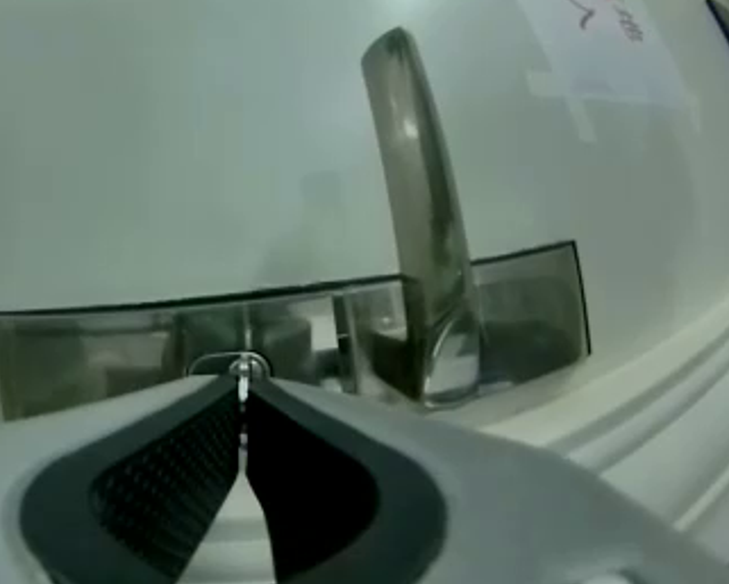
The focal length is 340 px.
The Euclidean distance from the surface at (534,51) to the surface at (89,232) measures 0.314 meters.
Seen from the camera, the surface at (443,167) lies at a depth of 0.110 meters.
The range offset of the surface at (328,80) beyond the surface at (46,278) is 0.044 meters.
